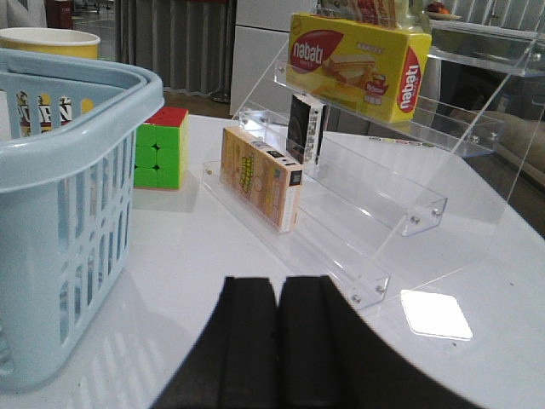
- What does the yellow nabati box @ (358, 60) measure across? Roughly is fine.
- 92 millimeters
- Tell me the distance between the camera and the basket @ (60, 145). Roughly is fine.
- 200 millimeters
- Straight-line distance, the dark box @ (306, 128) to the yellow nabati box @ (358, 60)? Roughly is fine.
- 93 millimeters
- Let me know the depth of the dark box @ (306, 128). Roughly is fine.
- 485 millimeters
